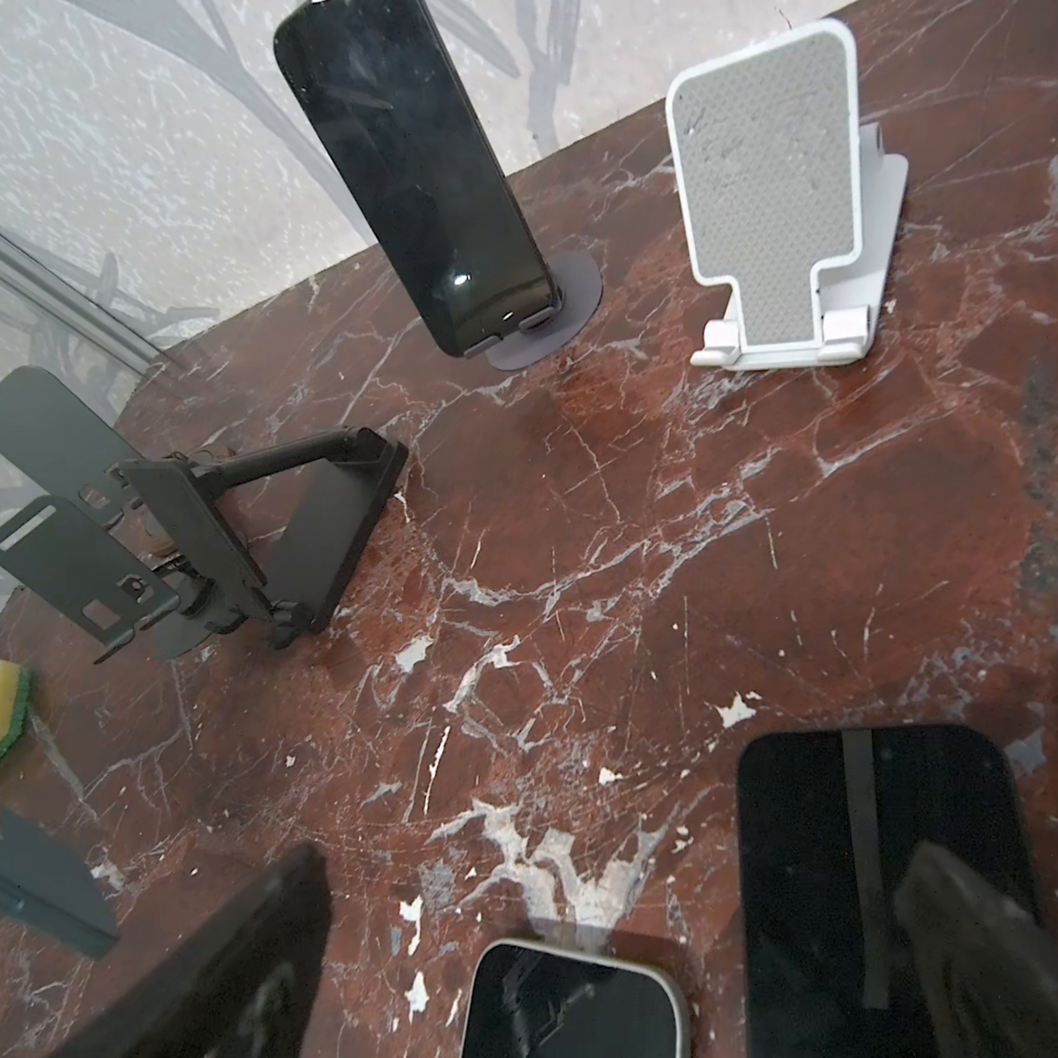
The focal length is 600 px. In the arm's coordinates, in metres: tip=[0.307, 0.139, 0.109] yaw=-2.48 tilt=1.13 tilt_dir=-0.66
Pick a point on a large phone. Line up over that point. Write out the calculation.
Large phone: pixel (556, 1004)
Spot straight below the gripper: (762, 911)
Offset right in the image: about -0.063 m
Offset up in the image: about -0.019 m
Image right, in the arm's axes = (cos(yaw), sin(yaw)) = (cos(-2.48), sin(-2.48)) = (-0.789, -0.614)
Image up, in the arm's axes = (-sin(yaw), cos(yaw)) = (0.614, -0.789)
Move = offset right * image right + offset up * image up = -0.063 * (-0.789, -0.614) + (-0.019) * (0.614, -0.789) = (0.038, 0.054) m
Target = tip + move = (0.307, 0.139) + (0.038, 0.054) = (0.345, 0.193) m
Distance to move = sqrt(0.038^2 + 0.054^2) = 0.066 m
Lined up to begin with (within 0.02 m)? 0.066 >= 0.02, so no
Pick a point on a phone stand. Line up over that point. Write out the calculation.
Phone stand: pixel (792, 185)
Spot straight below the gripper: (762, 911)
Offset right in the image: about 0.059 m
Offset up in the image: about 0.199 m
Image right, in the arm's axes = (cos(yaw), sin(yaw)) = (cos(-2.48), sin(-2.48)) = (-0.789, -0.614)
Image up, in the arm's axes = (-sin(yaw), cos(yaw)) = (0.614, -0.789)
Move = offset right * image right + offset up * image up = 0.059 * (-0.789, -0.614) + 0.199 * (0.614, -0.789) = (0.076, -0.193) m
Target = tip + move = (0.307, 0.139) + (0.076, -0.193) = (0.383, -0.054) m
Distance to move = sqrt(0.076^2 + (-0.193)^2) = 0.207 m
Lined up to begin with (within 0.02 m)? 0.207 >= 0.02, so no
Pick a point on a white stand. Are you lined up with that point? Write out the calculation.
White stand: pixel (851, 284)
Spot straight below the gripper: (762, 911)
Offset right in the image: about 0.072 m
Offset up in the image: about 0.203 m
Image right, in the arm's axes = (cos(yaw), sin(yaw)) = (cos(-2.48), sin(-2.48)) = (-0.789, -0.614)
Image up, in the arm's axes = (-sin(yaw), cos(yaw)) = (0.614, -0.789)
Move = offset right * image right + offset up * image up = 0.072 * (-0.789, -0.614) + 0.203 * (0.614, -0.789) = (0.068, -0.204) m
Target = tip + move = (0.307, 0.139) + (0.068, -0.204) = (0.375, -0.065) m
Distance to move = sqrt(0.068^2 + (-0.204)^2) = 0.215 m
Lined up (within 0.02 m)? 0.215 >= 0.02, so no
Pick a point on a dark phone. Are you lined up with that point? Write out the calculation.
Dark phone: pixel (362, 56)
Spot straight below the gripper: (762, 911)
Offset right in the image: about -0.088 m
Offset up in the image: about 0.291 m
Image right, in the arm's axes = (cos(yaw), sin(yaw)) = (cos(-2.48), sin(-2.48)) = (-0.789, -0.614)
Image up, in the arm's axes = (-sin(yaw), cos(yaw)) = (0.614, -0.789)
Move = offset right * image right + offset up * image up = -0.088 * (-0.789, -0.614) + 0.291 * (0.614, -0.789) = (0.248, -0.176) m
Target = tip + move = (0.307, 0.139) + (0.248, -0.176) = (0.555, -0.037) m
Distance to move = sqrt(0.248^2 + (-0.176)^2) = 0.304 m
Lined up (within 0.02 m)? 0.304 >= 0.02, so no
